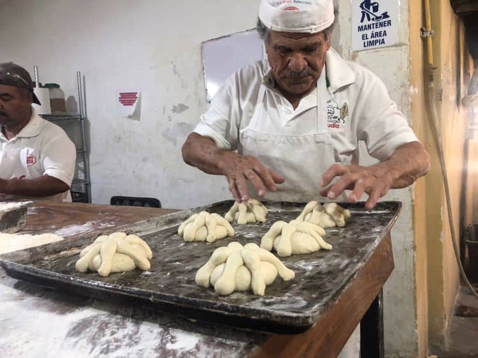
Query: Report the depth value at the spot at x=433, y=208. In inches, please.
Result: 90.7 inches
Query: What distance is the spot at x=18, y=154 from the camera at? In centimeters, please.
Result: 243.0 centimeters
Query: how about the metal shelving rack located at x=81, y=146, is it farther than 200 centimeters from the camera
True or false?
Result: True
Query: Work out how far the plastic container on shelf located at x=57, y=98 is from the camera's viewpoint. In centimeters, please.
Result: 330.1 centimeters
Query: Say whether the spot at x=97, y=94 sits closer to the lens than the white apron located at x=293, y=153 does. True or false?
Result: False
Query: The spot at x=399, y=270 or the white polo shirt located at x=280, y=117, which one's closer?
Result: The white polo shirt located at x=280, y=117
